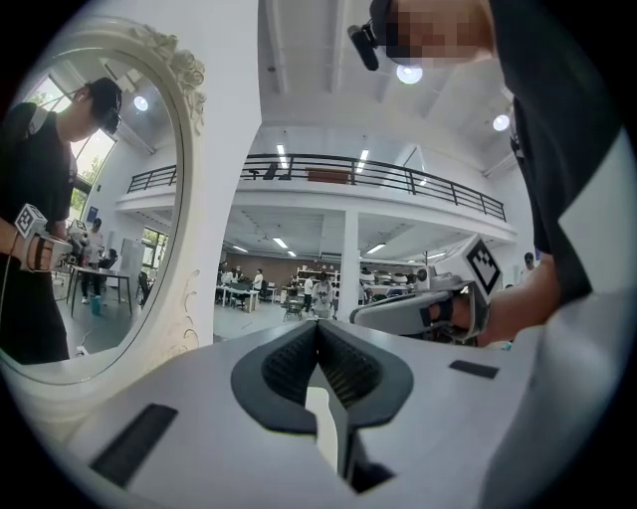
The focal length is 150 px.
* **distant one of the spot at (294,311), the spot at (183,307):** The spot at (294,311).
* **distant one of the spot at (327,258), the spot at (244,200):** The spot at (327,258).
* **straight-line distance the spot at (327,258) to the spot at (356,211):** 2.95 meters.
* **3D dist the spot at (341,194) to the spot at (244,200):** 1.67 meters.
